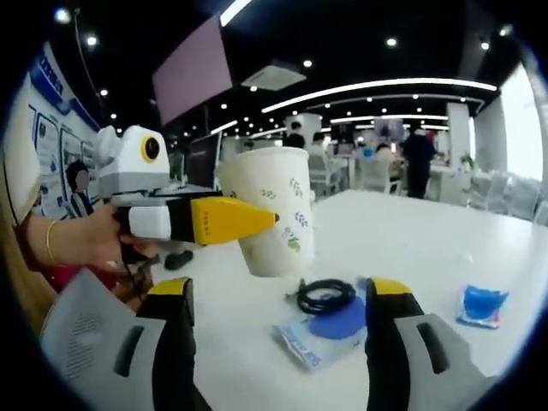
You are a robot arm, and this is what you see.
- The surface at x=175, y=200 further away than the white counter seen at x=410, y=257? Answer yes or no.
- no
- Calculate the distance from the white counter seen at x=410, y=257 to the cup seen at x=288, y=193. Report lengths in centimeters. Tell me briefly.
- Somewhere around 46.6 centimeters.
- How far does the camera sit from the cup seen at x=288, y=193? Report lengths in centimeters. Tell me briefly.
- Roughly 11.1 centimeters.
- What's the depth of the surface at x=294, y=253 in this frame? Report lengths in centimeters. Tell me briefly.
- Its depth is about 11.2 centimeters.
